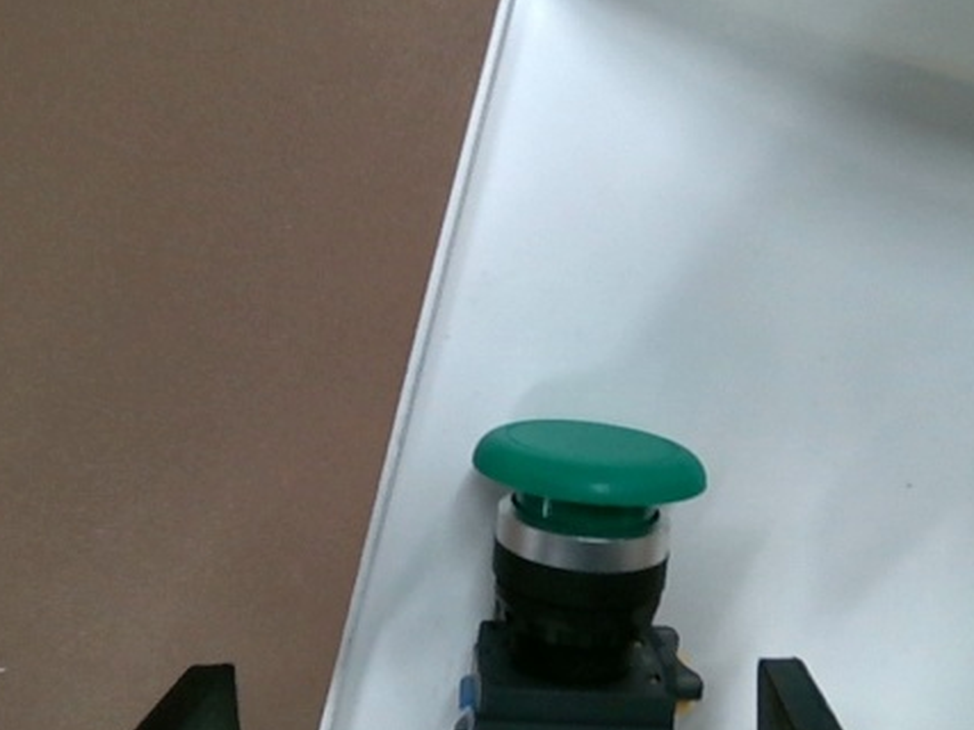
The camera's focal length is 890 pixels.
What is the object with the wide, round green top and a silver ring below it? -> a push button
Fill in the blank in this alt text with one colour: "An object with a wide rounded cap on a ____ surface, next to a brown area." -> White
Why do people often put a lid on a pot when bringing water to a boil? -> A lid keeps the heat in, so the water boils faster.
For the spot at (918, 217), what's the left/right correction for the gripper? No need to be exact. -> Looks like 9cm right.
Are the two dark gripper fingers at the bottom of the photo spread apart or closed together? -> The gripper fingers are spread apart.
